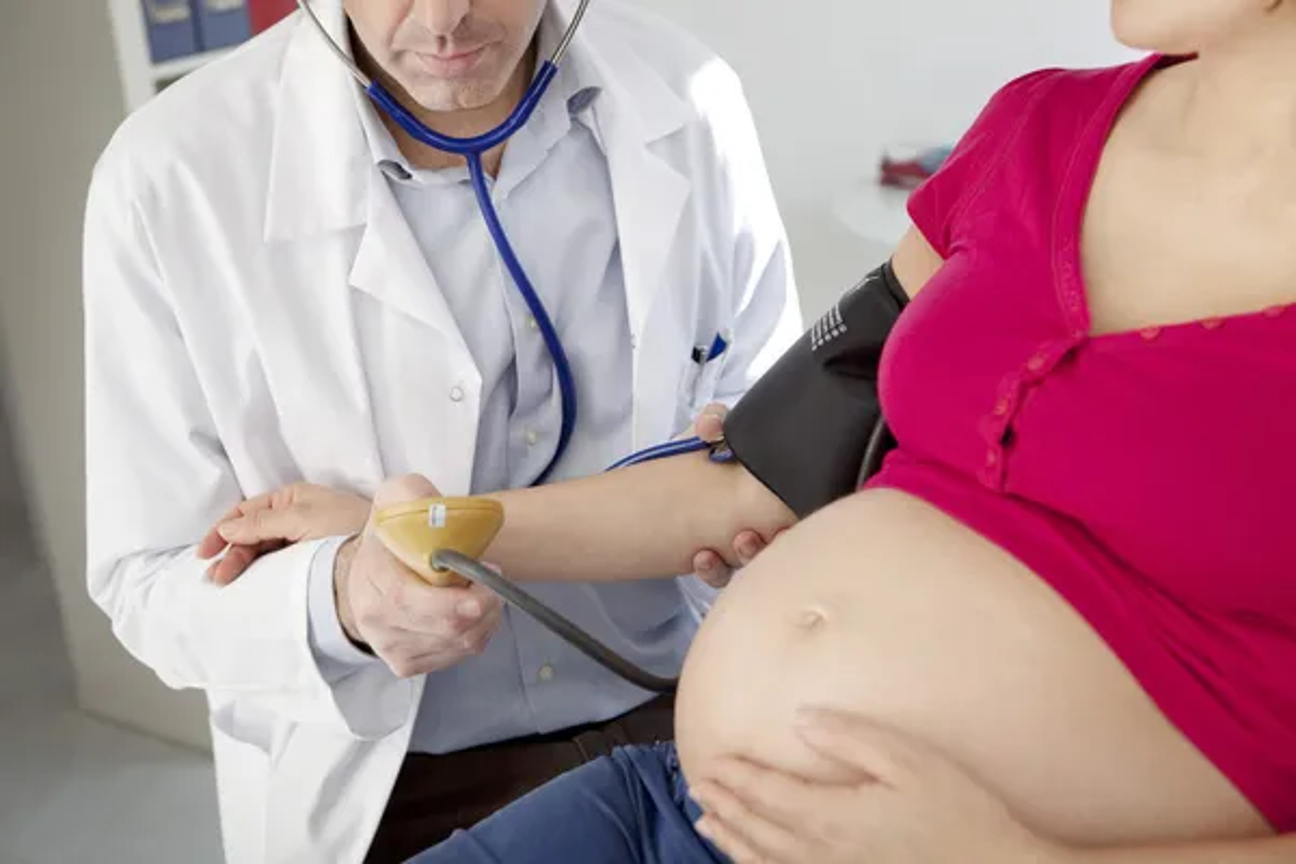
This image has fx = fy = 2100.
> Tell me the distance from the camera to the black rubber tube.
1.16 metres.
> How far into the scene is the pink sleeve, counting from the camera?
1.23 metres.
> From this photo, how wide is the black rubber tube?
0.01 metres.
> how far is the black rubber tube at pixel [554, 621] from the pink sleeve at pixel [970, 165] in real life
0.36 metres.
